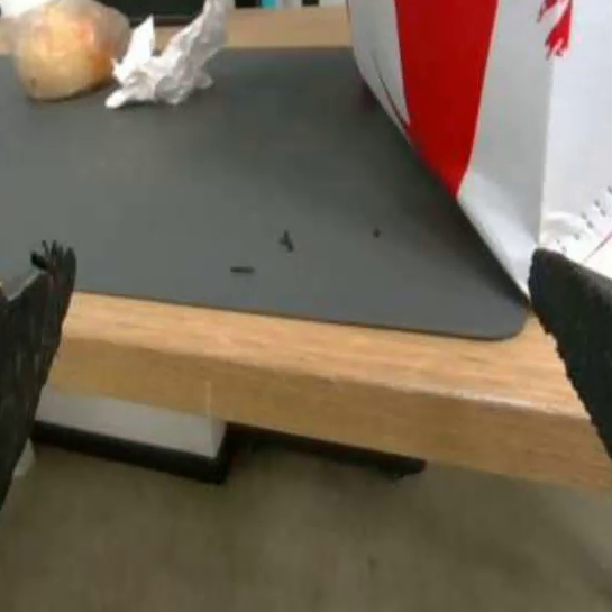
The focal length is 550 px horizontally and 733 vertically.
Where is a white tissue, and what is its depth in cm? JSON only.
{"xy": [169, 74], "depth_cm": 40.9}
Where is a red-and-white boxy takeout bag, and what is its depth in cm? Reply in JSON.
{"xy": [573, 29], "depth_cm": 16.4}
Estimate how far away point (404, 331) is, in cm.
19.4
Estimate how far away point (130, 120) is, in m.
0.40
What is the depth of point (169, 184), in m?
0.31
